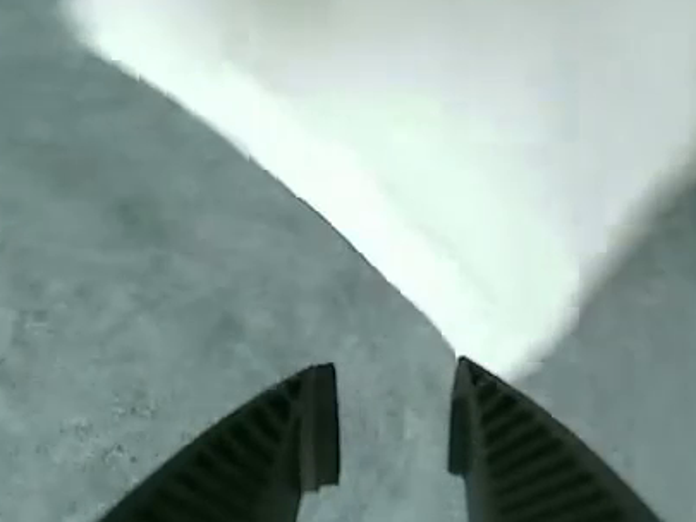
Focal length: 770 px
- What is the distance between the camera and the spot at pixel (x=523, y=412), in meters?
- 0.12 meters
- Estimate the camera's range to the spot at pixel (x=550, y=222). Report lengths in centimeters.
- 21 centimeters
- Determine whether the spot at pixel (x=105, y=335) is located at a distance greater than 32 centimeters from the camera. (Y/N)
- N
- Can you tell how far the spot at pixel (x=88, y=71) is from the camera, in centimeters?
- 21 centimeters
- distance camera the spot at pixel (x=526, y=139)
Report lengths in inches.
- 8 inches
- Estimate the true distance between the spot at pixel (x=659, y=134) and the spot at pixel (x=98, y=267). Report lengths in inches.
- 6 inches
